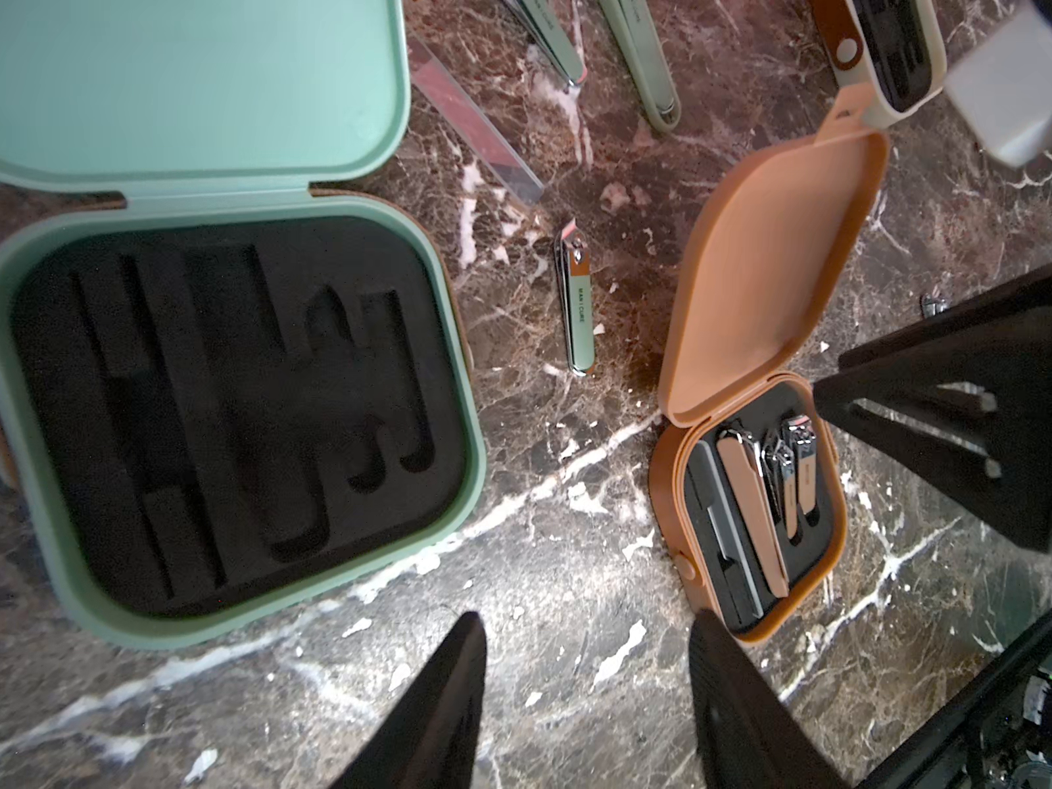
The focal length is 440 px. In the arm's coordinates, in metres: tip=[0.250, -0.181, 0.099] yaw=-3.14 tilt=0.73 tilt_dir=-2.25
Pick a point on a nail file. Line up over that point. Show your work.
Nail file: at (737, 445)
Going straight down, the gripper lands at: (473, 540)
Offset right in the picture ≈ 0.120 m
Offset up in the picture ≈ 0.032 m
Picture right, in the arm's axes = (cos(yaw), sin(yaw)) = (cos(-3.14), sin(-3.14)) = (-1.000, -0.002)
Picture up, in the arm's axes = (-sin(yaw), cos(yaw)) = (0.002, -1.000)
Move = offset right · picture right + offset up · picture up = 0.120 · (-1.000, -0.002) + 0.032 · (0.002, -1.000) = (-0.120, -0.032) m
New position = tip + move = (0.250, -0.181) + (-0.120, -0.032) = (0.130, -0.213) m
Length of the move = √((-0.120)² + (-0.032)²) = 0.124 m
Already lined up (within 0.02 m)? 0.124 ≥ 0.02, so no
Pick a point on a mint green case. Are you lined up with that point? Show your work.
Mint green case: at (194, 105)
Going straight down, the gripper lands at: (473, 540)
Offset right in the picture ≈ -0.082 m
Offset up in the picture ≈ 0.118 m
Picture right, in the arm's axes = (cos(yaw), sin(yaw)) = (cos(-3.14), sin(-3.14)) = (-1.000, -0.002)
Picture up, in the arm's axes = (-sin(yaw), cos(yaw)) = (0.002, -1.000)
Move = offset right · picture right + offset up · picture up = -0.082 · (-1.000, -0.002) + 0.118 · (0.002, -1.000) = (0.082, -0.118) m
New position = tip + move = (0.250, -0.181) + (0.082, -0.118) = (0.332, -0.299) m
Length of the move = √(0.082² + (-0.118)²) = 0.144 m
Lined up (within 0.02 m)? 0.144 ≥ 0.02, so no
